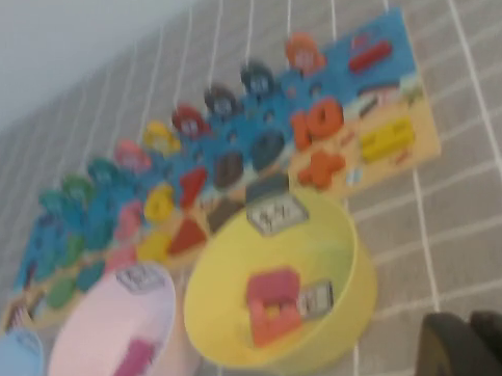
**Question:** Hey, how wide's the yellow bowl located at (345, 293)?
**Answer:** roughly 11.6 centimeters

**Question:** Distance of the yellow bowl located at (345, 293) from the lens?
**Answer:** Depth: 31.1 centimeters.

